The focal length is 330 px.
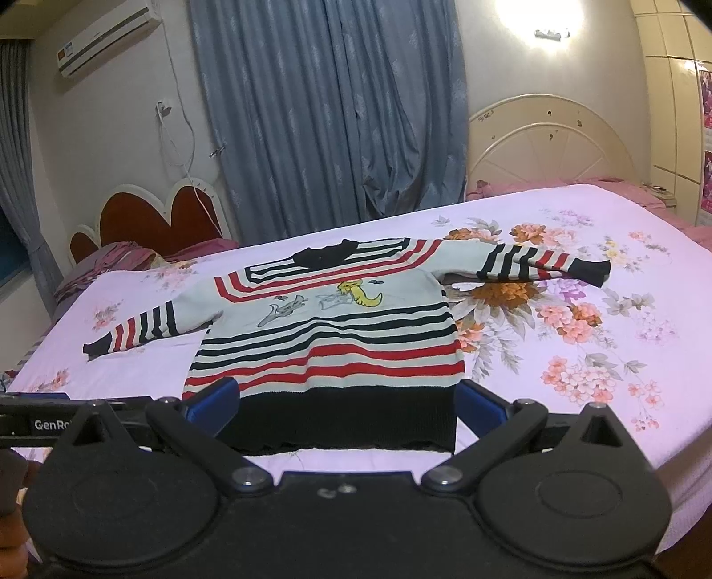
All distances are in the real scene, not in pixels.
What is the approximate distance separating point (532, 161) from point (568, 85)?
2.074ft

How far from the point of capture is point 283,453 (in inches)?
12.94

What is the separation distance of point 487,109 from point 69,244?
2.981 meters

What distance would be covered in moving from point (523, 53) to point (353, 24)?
103.3 centimetres

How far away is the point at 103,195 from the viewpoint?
66.92 inches

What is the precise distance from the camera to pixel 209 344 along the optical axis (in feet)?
1.752

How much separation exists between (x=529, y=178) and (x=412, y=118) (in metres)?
0.853

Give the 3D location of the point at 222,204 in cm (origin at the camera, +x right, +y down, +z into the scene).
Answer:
(-75.1, -59.1, 182.2)

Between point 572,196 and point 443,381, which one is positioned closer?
point 443,381

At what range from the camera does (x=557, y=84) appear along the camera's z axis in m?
1.413

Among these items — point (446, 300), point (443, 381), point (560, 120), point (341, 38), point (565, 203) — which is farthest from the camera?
point (560, 120)

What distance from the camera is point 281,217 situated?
6.070ft

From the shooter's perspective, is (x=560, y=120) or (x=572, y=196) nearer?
(x=572, y=196)

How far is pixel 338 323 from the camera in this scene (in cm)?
51.5

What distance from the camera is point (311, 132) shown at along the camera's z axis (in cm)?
162.8

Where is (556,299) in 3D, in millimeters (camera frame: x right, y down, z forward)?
(331, -7, 448)

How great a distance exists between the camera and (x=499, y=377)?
359 mm

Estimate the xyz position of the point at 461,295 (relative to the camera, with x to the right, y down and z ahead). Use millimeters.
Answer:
(188, -14, 523)

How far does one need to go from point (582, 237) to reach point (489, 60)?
154.4cm

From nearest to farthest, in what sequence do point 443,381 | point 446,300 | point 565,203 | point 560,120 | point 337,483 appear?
point 337,483 → point 443,381 → point 446,300 → point 565,203 → point 560,120

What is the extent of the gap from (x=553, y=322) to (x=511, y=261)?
0.602ft

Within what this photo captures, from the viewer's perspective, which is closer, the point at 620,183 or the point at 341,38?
the point at 341,38

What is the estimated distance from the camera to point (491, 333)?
16.72 inches
